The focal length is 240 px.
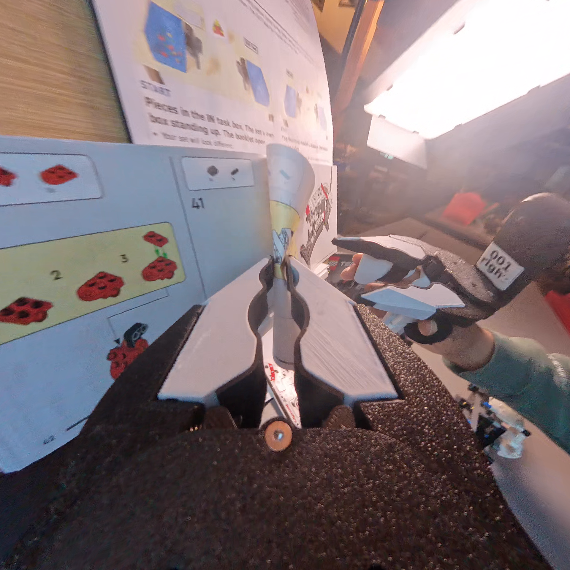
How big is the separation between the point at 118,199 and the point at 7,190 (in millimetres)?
34

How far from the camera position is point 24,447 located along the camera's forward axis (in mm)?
98

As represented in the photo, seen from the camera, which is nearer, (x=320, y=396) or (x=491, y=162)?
(x=320, y=396)

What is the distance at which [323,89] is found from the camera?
0.296 metres

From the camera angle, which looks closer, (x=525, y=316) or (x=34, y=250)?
(x=34, y=250)

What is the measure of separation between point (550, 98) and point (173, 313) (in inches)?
25.29

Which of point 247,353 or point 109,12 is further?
point 109,12

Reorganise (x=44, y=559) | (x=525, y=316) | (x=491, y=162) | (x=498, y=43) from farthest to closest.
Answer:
(x=491, y=162)
(x=525, y=316)
(x=498, y=43)
(x=44, y=559)

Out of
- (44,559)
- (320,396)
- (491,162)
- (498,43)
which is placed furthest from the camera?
(491,162)

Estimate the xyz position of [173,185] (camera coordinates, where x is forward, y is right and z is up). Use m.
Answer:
(0.128, -0.060, 0.053)

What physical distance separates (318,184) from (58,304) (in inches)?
10.75

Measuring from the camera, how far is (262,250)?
18.6 cm

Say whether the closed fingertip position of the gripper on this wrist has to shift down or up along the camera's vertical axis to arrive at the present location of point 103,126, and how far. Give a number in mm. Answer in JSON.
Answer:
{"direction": "up", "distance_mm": 57}

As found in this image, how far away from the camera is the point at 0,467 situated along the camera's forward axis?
9.6 cm

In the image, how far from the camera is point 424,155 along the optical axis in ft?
1.839

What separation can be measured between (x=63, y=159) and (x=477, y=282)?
1.007 feet

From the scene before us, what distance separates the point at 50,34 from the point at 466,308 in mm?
291

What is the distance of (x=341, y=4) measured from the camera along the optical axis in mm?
3552

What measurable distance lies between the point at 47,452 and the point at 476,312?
28.8 cm

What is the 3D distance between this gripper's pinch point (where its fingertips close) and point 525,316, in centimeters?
104.2

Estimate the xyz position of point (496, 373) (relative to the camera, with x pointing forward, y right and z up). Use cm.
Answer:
(27.7, 24.5, -10.2)

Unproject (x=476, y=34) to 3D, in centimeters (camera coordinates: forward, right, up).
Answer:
(32.3, 25.9, 33.9)

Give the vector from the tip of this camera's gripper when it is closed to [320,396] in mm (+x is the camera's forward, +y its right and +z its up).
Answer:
(-83, 10, -47)

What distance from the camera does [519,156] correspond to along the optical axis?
11.629 feet

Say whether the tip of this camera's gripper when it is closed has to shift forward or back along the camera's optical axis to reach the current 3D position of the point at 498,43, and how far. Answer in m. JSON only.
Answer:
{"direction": "forward", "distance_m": 0.180}

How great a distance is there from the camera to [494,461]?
1.179 feet

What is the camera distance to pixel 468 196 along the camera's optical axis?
8.632 feet
